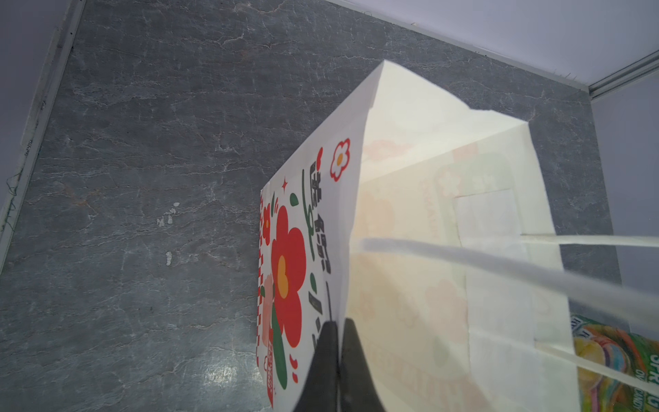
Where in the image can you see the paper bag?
(399, 199)

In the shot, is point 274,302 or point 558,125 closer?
point 274,302

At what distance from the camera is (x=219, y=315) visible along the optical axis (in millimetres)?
316

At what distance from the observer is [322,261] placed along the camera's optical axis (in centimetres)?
10.6

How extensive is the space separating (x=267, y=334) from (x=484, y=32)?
27.14 inches

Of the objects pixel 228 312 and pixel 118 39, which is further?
pixel 118 39

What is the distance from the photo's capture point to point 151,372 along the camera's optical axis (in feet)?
0.941

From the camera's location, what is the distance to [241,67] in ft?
1.256

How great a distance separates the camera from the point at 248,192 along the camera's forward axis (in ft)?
1.157

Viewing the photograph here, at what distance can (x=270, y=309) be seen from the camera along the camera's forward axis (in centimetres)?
18.5

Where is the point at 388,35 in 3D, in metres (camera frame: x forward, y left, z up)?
(0.478, -0.113, 0.323)

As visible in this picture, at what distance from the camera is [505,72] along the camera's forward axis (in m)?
0.557

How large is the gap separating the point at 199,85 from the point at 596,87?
1010mm

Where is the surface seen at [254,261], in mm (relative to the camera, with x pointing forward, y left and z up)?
(338, 116, -80)

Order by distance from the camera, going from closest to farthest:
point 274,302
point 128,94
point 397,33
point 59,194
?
point 274,302, point 59,194, point 128,94, point 397,33

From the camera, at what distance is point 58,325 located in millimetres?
272

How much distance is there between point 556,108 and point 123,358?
96.4 centimetres

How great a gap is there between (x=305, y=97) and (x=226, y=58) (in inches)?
5.43
